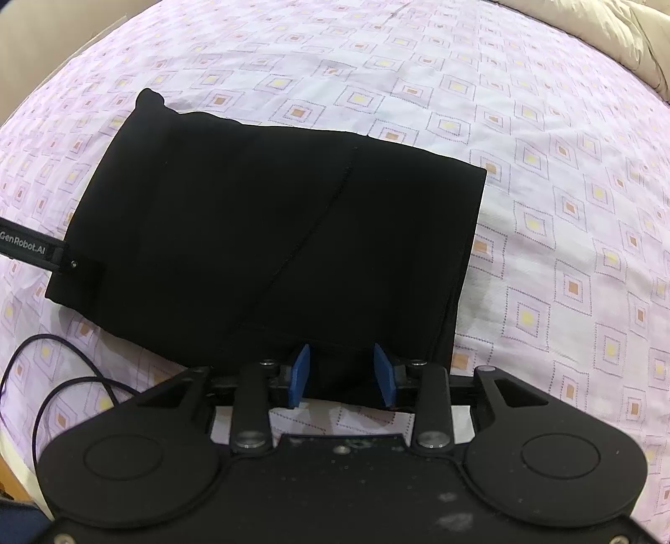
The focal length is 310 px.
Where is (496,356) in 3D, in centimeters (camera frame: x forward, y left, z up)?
(16.6, -9.3, -4.5)

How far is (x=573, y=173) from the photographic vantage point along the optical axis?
221 mm

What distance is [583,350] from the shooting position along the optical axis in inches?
6.44

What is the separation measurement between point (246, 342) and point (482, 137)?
0.247m

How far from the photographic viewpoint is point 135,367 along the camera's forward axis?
0.540 feet

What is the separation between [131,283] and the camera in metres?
0.174

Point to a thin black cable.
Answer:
(70,383)

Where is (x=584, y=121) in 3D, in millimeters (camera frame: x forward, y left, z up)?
(258, -302, 202)

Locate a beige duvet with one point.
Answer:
[606, 37]

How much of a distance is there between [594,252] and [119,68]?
646mm

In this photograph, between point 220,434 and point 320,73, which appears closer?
point 220,434

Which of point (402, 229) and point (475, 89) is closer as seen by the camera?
point (402, 229)

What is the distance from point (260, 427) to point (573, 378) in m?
0.198

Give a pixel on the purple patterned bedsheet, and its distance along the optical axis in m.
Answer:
[565,250], 0.189 m

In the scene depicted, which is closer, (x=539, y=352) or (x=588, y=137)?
(x=539, y=352)

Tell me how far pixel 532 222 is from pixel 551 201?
4.0 centimetres

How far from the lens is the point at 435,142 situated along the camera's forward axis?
0.734ft

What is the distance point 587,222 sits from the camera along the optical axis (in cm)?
20.2

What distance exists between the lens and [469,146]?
22.4 cm

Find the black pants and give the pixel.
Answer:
[272, 234]

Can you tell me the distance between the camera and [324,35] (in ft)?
0.982
